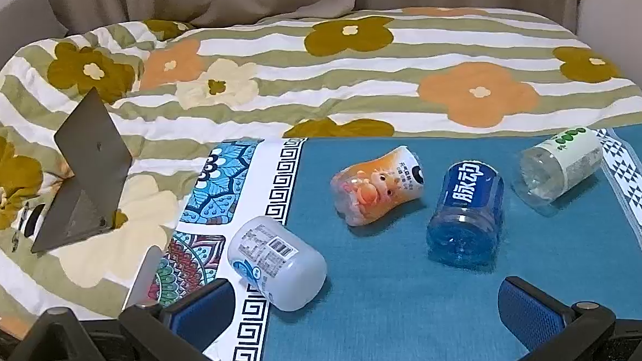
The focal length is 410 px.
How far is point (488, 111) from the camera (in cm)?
88.1
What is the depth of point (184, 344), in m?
0.077
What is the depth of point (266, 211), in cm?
44.9
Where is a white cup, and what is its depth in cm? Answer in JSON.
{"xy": [276, 261], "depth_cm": 32.7}
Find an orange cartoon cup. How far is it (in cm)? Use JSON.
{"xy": [378, 184], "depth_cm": 39.5}
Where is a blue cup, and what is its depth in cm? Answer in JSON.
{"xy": [465, 214], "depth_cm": 34.8}
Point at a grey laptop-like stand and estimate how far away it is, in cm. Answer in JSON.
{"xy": [84, 170], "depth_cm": 62.2}
